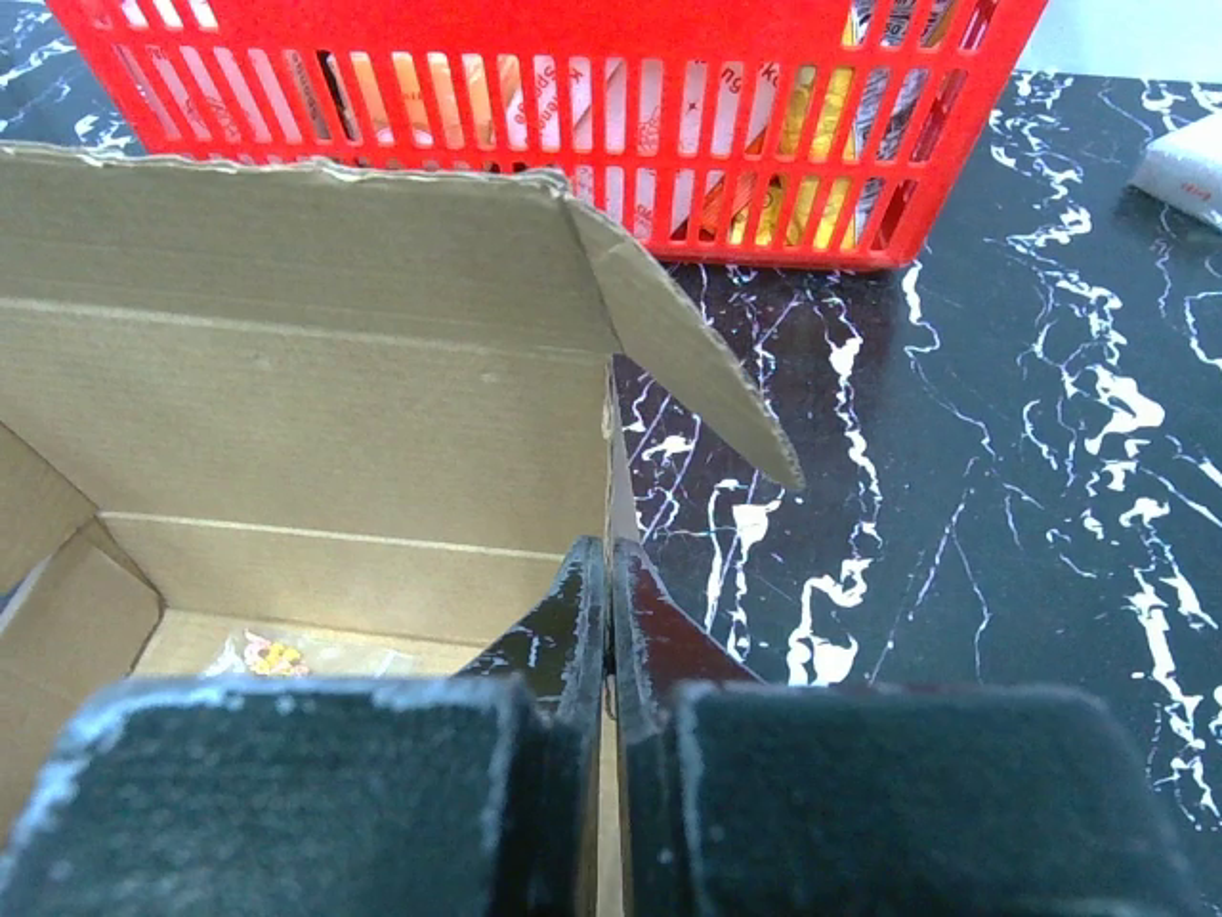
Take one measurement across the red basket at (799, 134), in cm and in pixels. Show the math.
Physical size ≈ 37.7 cm
Edges: (138, 134), (976, 134)
Size in pixels = 976 − 138 = 838 px
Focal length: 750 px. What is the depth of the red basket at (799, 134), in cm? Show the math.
Distance from the camera = focal length × physical size / size in pixels = 750 × 37.7 / 838 = 33.7 cm
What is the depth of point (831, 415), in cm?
32.7
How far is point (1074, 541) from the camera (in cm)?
28.5
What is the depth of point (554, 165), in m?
0.343
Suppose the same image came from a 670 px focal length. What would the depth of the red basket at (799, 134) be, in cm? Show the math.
Distance from the camera = focal length × physical size / size in pixels = 670 × 37.7 / 838 = 30.1 cm
